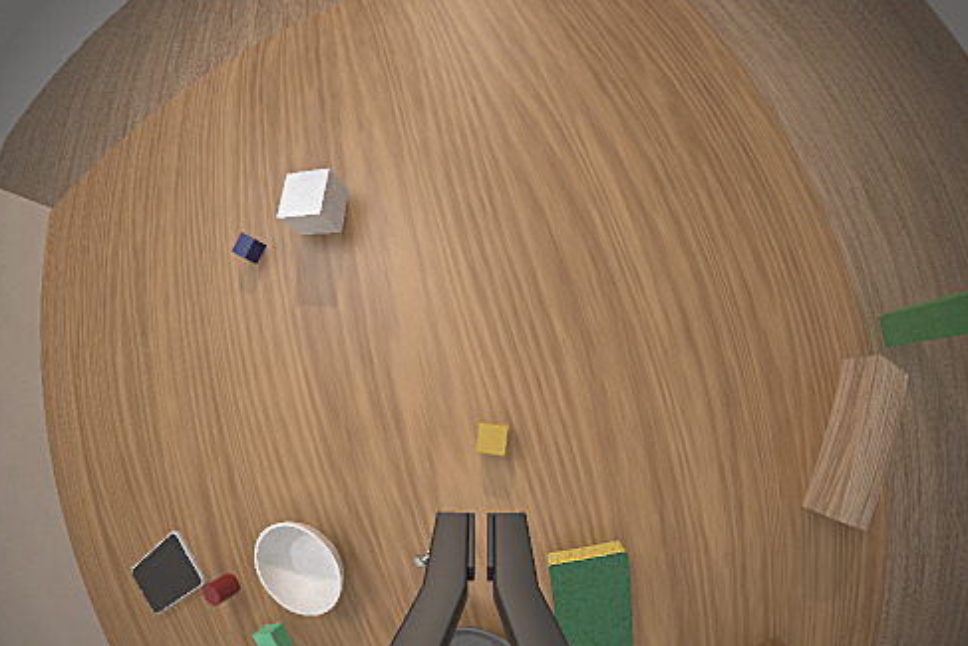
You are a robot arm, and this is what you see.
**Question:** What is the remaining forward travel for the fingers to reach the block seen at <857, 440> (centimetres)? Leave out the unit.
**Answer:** 10.8

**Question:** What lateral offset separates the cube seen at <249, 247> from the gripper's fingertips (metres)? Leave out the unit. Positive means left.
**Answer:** +0.233

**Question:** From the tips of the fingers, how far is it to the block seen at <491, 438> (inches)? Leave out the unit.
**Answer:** 8.5

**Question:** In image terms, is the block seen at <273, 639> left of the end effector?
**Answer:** yes

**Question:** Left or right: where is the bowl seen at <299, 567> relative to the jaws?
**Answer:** left

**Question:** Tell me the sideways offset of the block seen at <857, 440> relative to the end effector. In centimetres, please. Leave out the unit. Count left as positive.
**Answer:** -34.1

